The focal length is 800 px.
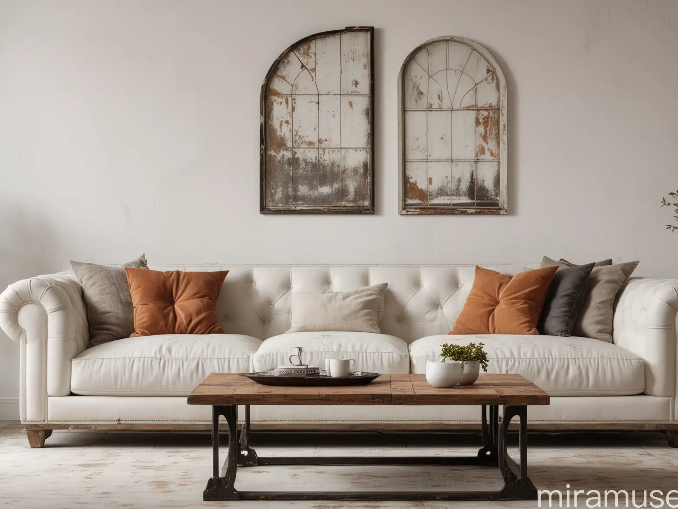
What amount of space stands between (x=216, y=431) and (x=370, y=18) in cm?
285

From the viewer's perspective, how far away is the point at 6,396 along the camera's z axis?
4568 mm

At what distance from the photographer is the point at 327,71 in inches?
182

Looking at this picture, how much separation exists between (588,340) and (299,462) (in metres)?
1.53

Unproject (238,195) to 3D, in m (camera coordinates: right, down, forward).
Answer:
(-0.59, -0.35, 4.64)

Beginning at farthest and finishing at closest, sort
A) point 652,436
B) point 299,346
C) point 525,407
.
point 652,436, point 299,346, point 525,407

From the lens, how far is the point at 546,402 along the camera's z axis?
2517 mm

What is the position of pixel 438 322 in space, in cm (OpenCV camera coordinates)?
(53, 36, 427)

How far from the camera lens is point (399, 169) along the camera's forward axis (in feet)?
15.2

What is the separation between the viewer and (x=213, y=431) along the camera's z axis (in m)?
2.68

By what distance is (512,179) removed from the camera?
465cm

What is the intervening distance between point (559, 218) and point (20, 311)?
2962 millimetres

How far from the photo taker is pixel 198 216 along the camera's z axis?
4632mm

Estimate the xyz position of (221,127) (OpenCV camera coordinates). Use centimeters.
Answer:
(-69, -74, 464)

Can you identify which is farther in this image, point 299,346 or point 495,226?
point 495,226

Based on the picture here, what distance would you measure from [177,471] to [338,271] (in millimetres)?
1566

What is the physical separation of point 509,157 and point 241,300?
1.75 m

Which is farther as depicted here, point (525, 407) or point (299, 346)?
point (299, 346)

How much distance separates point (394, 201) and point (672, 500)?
7.77ft

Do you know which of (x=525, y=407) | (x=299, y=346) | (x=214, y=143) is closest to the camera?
(x=525, y=407)

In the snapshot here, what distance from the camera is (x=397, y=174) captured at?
464 centimetres

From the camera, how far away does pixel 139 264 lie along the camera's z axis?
4284 millimetres
